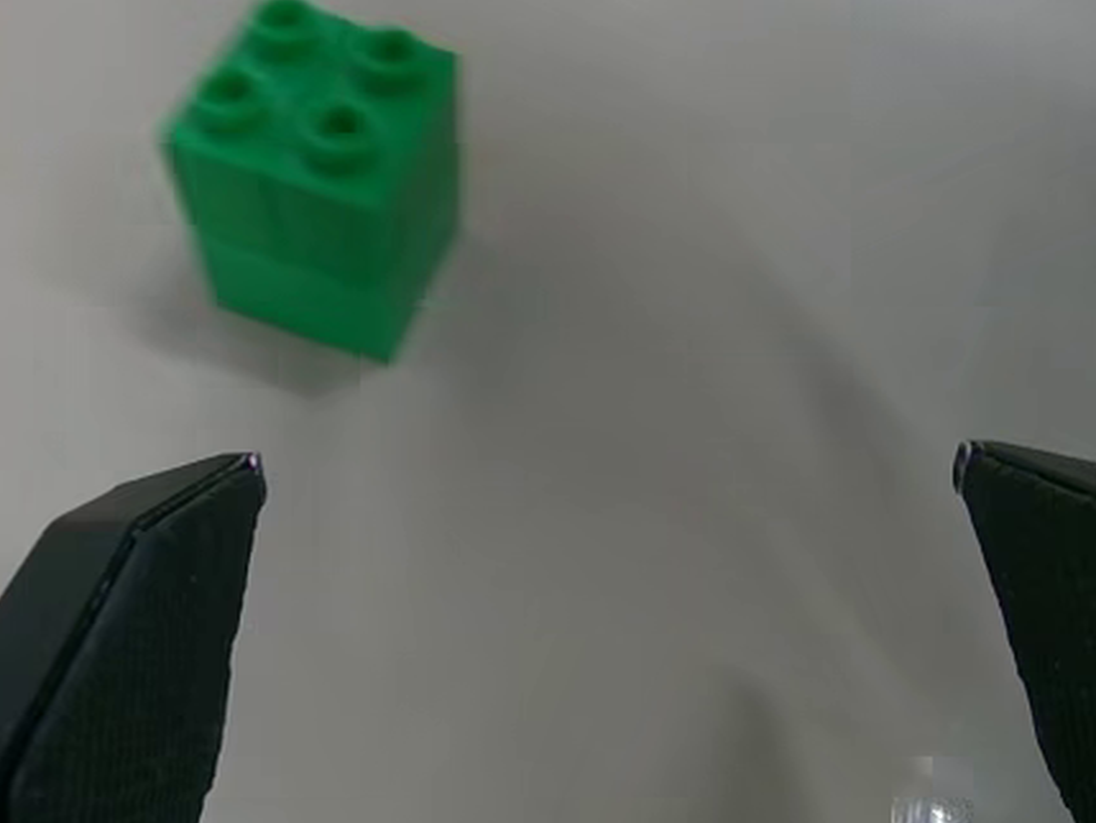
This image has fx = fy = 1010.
Would you mind estimating how wide the green studded brick cube is?
48 mm
Looking at this photo, what's the depth of the green studded brick cube?
133 mm
